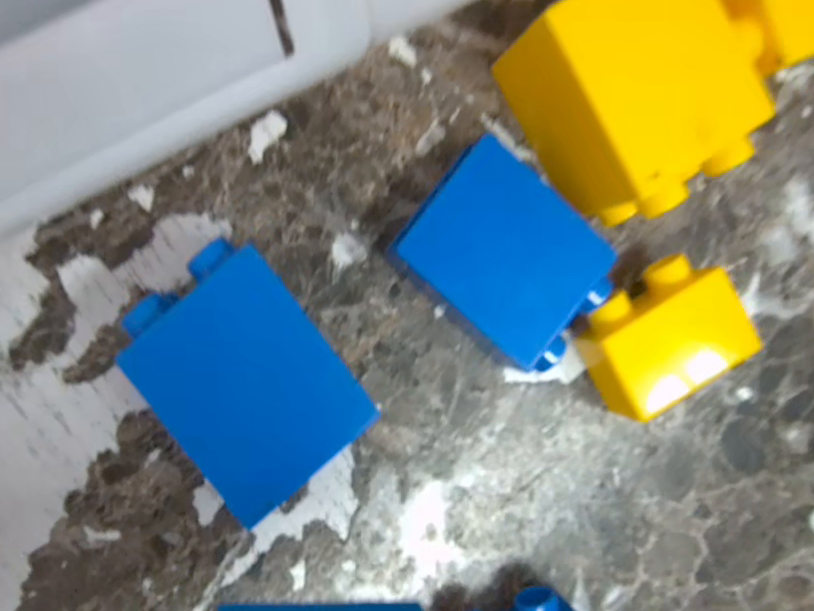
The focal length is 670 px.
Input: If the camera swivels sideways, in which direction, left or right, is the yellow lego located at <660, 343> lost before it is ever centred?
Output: Left.
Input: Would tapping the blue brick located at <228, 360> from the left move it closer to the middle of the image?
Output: Yes.
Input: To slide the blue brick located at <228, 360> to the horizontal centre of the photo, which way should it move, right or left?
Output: Right.
